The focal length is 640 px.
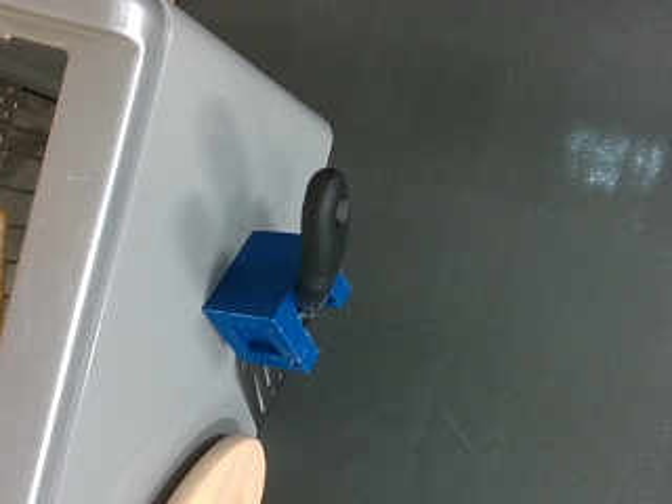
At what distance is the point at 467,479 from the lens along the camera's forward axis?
1.637 feet

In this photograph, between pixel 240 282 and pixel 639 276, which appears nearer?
pixel 240 282

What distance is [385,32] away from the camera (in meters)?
0.55

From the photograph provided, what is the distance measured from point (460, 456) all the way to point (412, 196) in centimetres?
21.0

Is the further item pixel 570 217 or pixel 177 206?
pixel 570 217

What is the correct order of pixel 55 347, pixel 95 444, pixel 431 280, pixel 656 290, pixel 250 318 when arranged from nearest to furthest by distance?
pixel 55 347 → pixel 95 444 → pixel 250 318 → pixel 656 290 → pixel 431 280

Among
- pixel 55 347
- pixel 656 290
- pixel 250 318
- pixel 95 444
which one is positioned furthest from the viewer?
pixel 656 290

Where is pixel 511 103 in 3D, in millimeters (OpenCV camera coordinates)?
(132, -116, 515)

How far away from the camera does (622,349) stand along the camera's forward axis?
1.557 feet

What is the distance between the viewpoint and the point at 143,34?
0.21 metres

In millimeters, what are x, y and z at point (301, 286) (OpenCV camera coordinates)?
(-18, 15, 264)

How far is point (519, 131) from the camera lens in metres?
0.51

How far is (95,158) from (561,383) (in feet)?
1.27

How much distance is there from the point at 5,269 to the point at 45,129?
112 millimetres

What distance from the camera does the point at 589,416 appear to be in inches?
18.78

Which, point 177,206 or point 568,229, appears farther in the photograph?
point 568,229

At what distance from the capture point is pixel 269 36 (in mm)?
582

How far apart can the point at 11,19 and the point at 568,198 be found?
40.2 centimetres

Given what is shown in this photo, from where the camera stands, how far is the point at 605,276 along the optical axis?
0.48 m

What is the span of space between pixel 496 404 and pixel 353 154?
234 mm

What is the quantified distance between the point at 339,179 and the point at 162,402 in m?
0.13

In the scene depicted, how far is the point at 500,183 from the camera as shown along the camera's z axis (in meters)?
0.51

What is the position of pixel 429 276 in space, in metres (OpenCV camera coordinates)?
(0.068, 0.022, 0.520)
